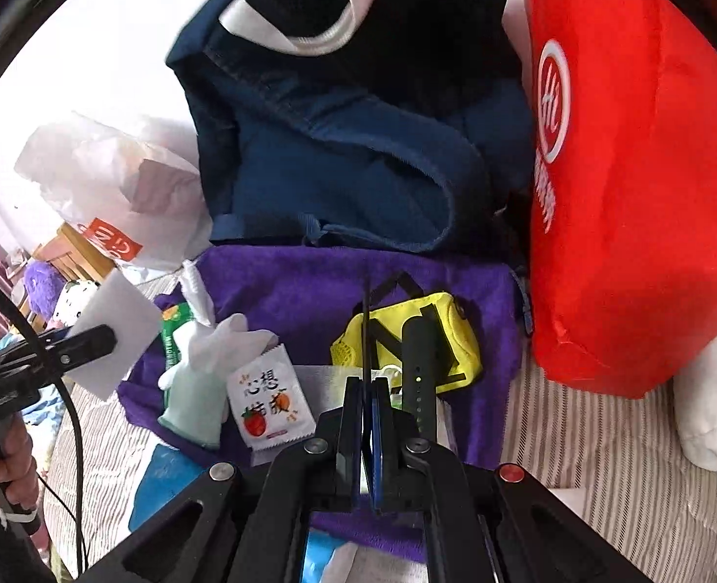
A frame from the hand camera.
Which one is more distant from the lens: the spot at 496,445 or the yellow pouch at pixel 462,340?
yellow pouch at pixel 462,340
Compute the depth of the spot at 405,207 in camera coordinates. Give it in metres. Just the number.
0.253
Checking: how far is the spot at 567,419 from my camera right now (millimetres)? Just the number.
161
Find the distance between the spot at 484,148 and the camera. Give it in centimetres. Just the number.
19.9
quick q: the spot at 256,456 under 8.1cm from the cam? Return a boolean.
false
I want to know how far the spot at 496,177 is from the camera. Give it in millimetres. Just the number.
207
